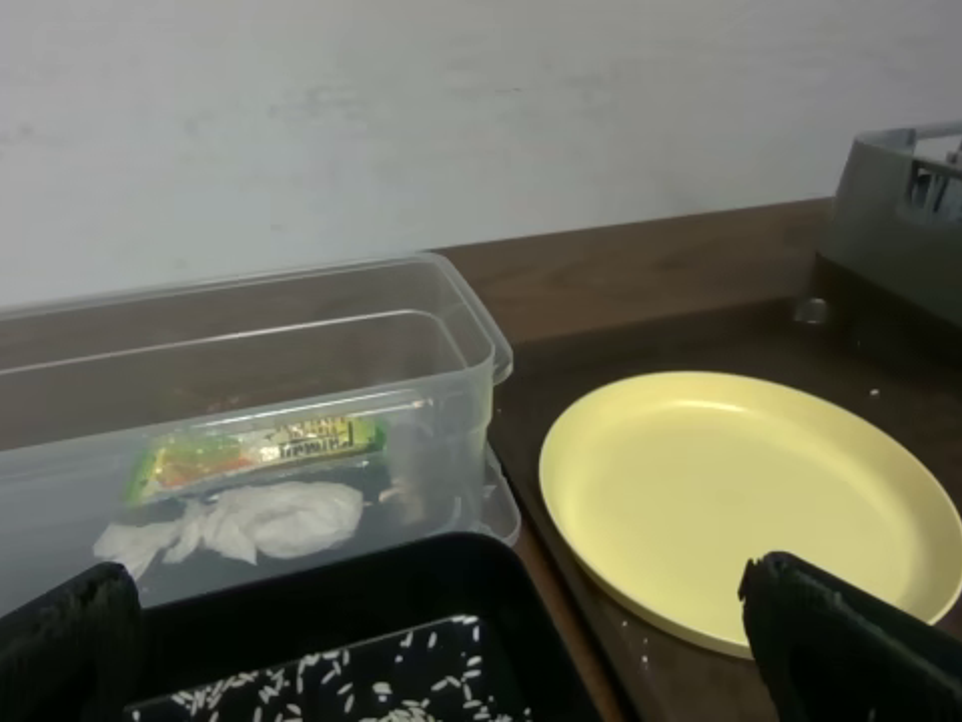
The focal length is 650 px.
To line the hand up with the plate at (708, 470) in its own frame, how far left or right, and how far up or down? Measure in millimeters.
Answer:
Move the gripper 144 mm right and 130 mm down.
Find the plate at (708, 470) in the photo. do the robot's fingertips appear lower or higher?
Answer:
In the photo, the robot's fingertips appear lower than the plate at (708, 470).
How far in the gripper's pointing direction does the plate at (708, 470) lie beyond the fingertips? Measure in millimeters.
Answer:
Around 212 mm forward.
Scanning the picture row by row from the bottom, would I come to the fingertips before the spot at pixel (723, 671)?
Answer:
No.
